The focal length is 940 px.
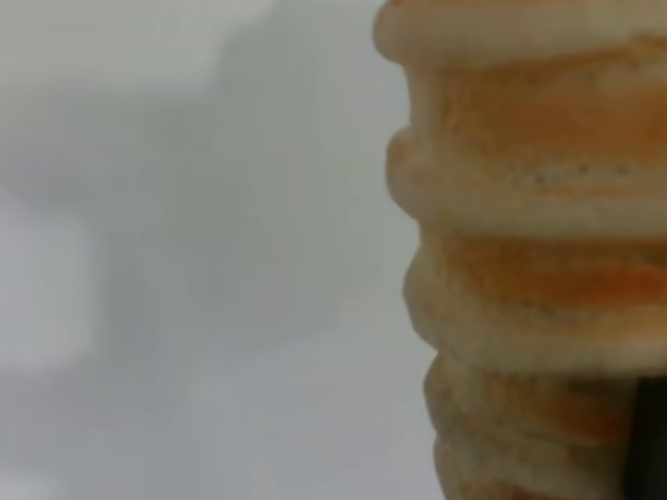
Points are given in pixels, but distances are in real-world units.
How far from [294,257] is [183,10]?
0.074 m

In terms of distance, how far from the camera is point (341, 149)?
0.866 ft

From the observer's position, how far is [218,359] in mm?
264

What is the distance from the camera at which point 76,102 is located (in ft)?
0.833

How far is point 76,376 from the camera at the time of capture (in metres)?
0.260

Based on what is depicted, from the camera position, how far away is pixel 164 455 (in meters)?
0.265

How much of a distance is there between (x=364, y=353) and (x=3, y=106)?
0.118m

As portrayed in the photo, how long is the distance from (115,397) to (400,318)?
0.267 feet

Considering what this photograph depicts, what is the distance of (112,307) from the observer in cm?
26.0

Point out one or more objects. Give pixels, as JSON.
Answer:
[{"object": "bread", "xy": [618, 143]}]

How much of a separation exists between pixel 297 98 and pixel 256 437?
9.5 centimetres

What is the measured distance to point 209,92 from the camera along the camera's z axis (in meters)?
0.258

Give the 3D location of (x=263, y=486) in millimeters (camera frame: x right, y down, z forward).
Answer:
(-19, 66, 269)

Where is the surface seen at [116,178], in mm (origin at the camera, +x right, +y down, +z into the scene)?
(-58, -19, 257)

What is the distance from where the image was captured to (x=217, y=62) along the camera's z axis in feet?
0.846
